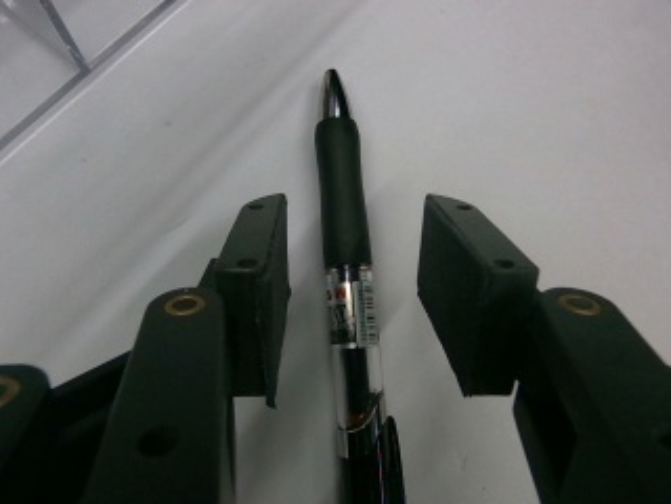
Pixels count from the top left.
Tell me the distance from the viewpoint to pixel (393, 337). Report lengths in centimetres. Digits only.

12.0

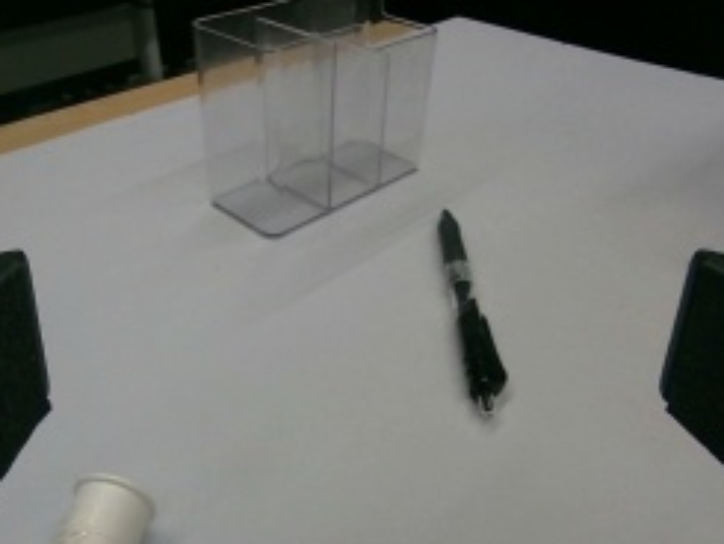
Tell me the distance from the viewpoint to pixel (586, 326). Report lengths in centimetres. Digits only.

30.0

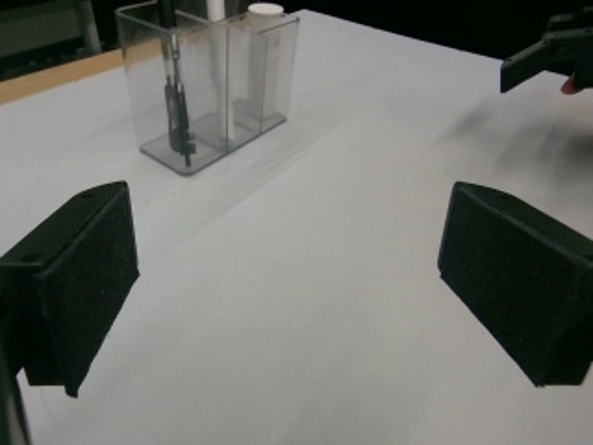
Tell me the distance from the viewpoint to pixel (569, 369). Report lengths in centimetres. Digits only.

8.0

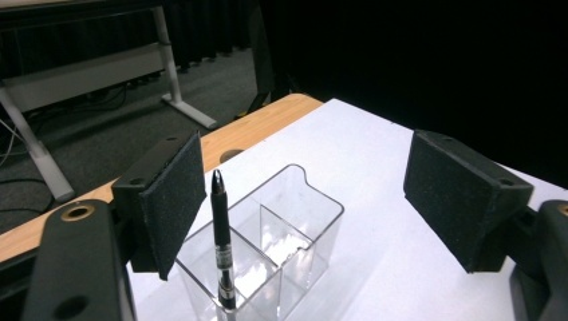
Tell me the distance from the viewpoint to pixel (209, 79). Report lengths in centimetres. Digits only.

220.1

